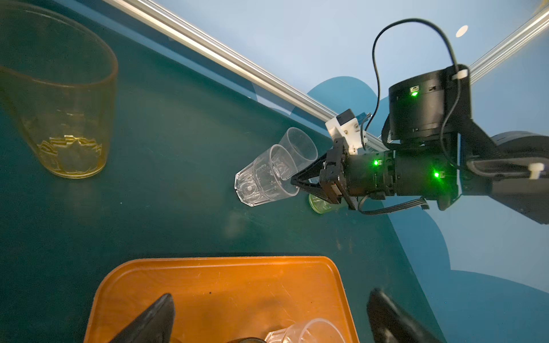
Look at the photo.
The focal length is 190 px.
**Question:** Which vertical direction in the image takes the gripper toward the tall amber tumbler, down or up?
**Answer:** up

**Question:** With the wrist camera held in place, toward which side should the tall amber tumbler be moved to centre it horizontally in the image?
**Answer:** right

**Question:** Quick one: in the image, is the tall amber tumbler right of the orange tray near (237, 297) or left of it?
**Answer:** left

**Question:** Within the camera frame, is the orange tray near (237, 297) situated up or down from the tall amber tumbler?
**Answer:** down

